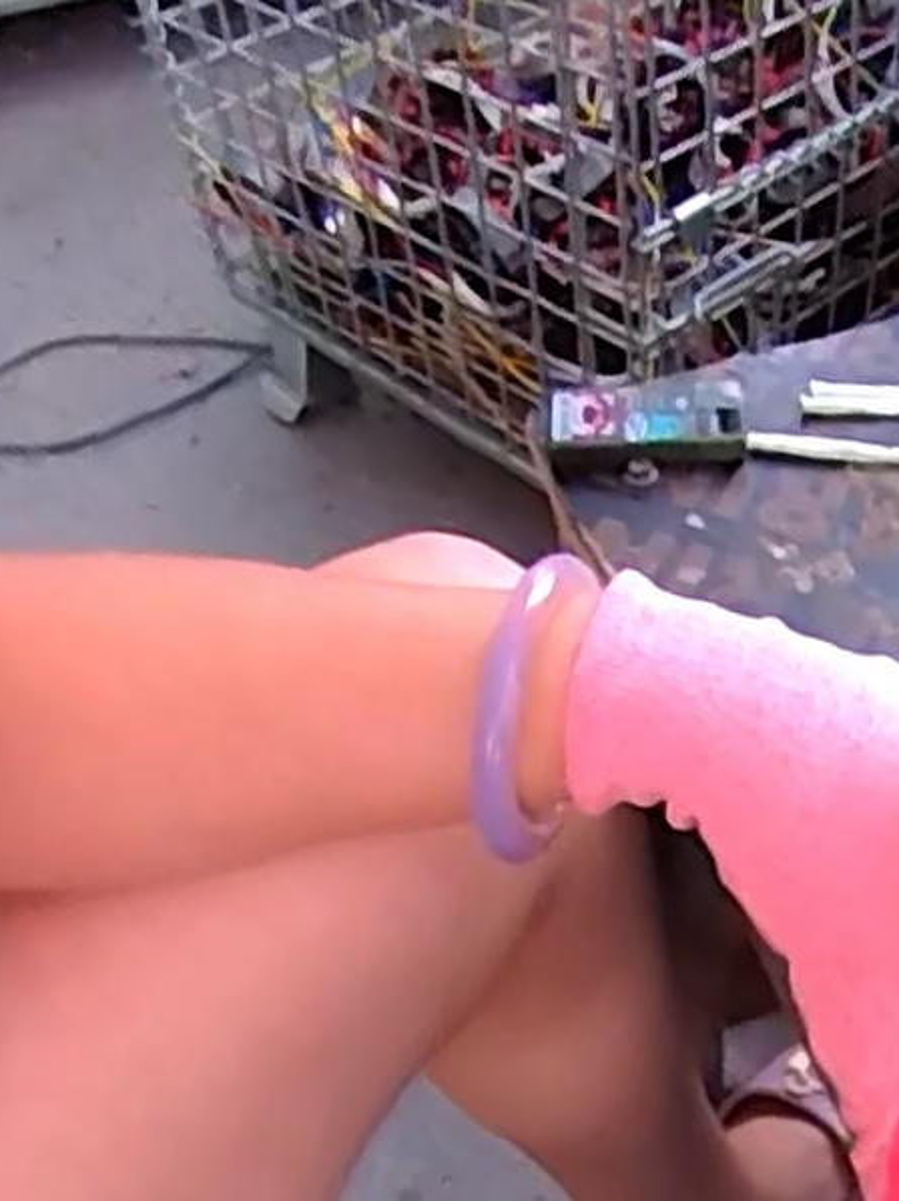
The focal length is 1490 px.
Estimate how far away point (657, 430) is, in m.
0.51
